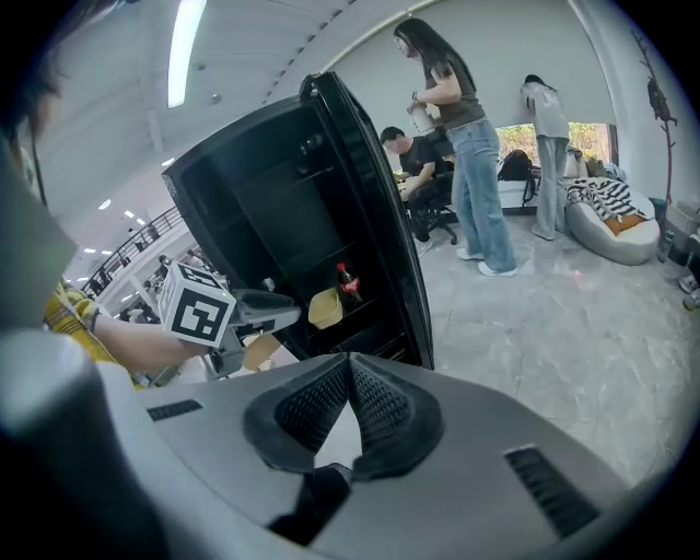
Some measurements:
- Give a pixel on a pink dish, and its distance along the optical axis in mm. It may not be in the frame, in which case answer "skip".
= skip
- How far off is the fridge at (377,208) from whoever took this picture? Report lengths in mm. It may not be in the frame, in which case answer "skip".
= 325
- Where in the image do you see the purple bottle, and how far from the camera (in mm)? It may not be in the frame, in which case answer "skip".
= skip
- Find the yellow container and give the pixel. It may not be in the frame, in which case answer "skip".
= (325,306)
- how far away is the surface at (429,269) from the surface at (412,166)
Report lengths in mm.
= 966
